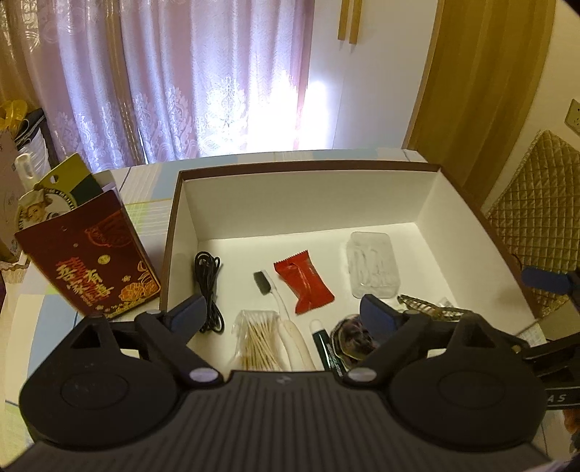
[request] please estimate depth for the green tube @ [328, 348]
[reply] Around 265 mm
[request] Determine whether the point at [471, 119] is positioned farther from the camera than the open box @ [308, 167]. (yes/no)
[reply] Yes
[request] For this image, determine the depth of the dark red gift bag @ [90, 261].
[reply] Around 193 mm
